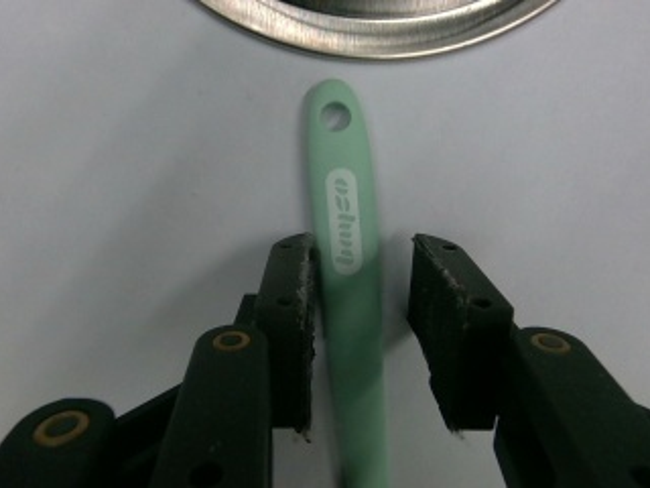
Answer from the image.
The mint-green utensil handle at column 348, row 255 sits 0.11 metres from the camera.
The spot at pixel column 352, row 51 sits 0.11 metres from the camera.
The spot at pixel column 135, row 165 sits 0.11 metres from the camera.
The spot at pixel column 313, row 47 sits 0.11 metres from the camera.
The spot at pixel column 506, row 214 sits 0.11 metres from the camera.
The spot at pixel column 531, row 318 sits 0.12 metres from the camera.
